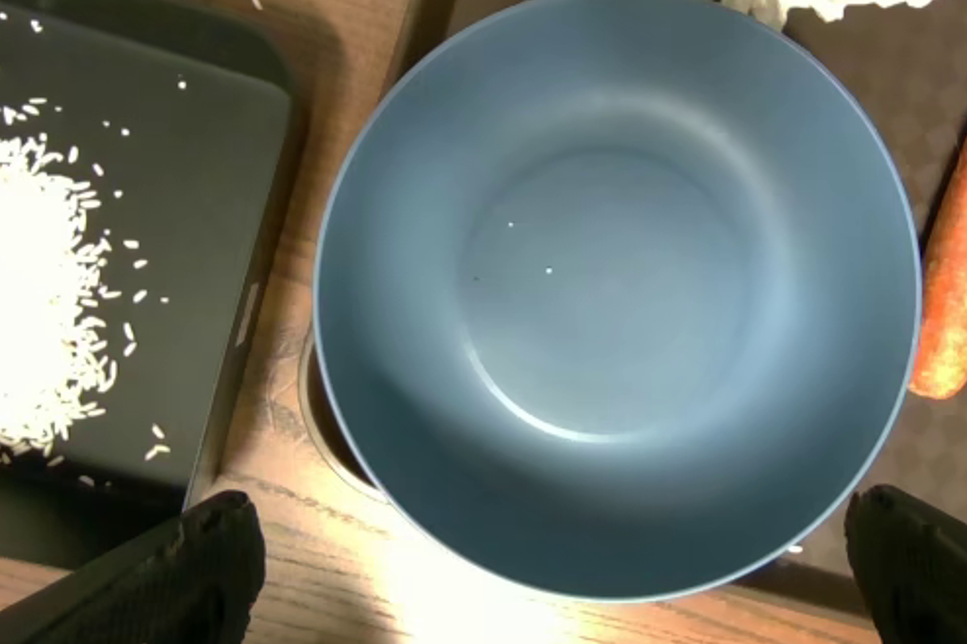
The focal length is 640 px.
Please say distance from gripper finger tip until the carrot seen at (966, 241). In mm, please. Number only. 226
How far are the pincers' tips from the large dark-blue bowl seen at (617, 267) (mm)? Number only. 166
